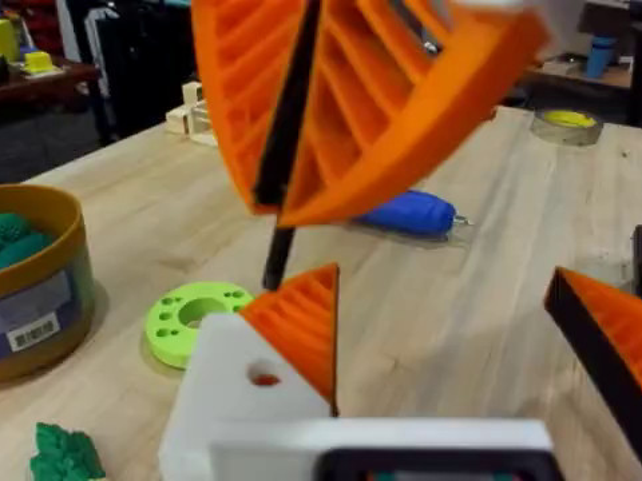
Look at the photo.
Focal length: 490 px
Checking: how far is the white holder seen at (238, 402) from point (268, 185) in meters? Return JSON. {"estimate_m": 0.06}
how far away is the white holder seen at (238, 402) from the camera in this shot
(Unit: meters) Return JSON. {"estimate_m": 0.12}
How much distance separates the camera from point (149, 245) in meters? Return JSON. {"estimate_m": 0.51}
